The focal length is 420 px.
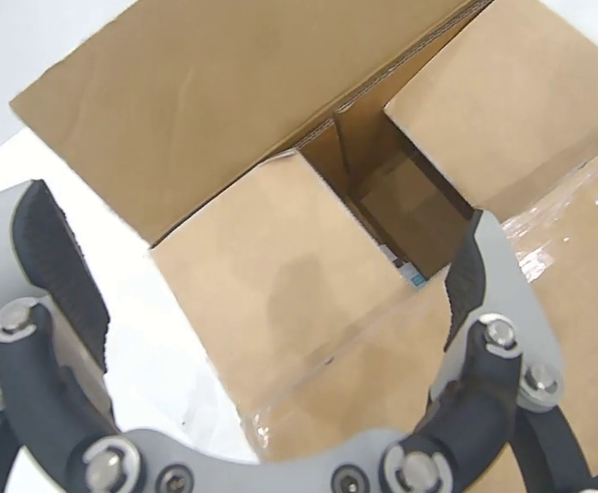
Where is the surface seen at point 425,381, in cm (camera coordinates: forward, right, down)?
(22.7, 6.5, 6.9)

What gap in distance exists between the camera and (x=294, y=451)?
9.26 inches

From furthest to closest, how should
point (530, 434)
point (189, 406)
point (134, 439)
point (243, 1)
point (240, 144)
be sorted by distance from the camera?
point (189, 406), point (240, 144), point (243, 1), point (530, 434), point (134, 439)

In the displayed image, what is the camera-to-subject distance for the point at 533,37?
26.4cm

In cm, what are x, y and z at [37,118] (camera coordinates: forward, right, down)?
(21.7, -15.0, -7.2)

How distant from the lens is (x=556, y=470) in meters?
0.080

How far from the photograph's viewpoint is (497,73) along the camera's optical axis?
0.273m

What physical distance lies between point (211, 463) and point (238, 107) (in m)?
0.226

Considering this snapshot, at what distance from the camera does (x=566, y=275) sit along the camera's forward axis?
222 millimetres

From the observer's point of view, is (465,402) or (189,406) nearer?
(465,402)

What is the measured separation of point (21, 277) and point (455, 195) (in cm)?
30.3

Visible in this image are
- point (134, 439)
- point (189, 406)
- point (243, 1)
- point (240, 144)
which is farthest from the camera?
point (189, 406)

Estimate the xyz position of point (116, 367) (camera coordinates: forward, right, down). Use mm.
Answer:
(387, -170, 113)

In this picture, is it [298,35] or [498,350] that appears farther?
[298,35]

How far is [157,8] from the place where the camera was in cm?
21.2

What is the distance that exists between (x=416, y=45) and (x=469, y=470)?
0.878 ft

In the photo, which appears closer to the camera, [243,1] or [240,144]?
[243,1]

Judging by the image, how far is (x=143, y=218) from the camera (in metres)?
0.265

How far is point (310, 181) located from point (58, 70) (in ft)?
0.523

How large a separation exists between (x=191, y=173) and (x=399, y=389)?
0.573 feet

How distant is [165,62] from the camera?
22.7cm

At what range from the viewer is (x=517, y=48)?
0.877 feet

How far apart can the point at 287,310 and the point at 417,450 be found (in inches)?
7.17
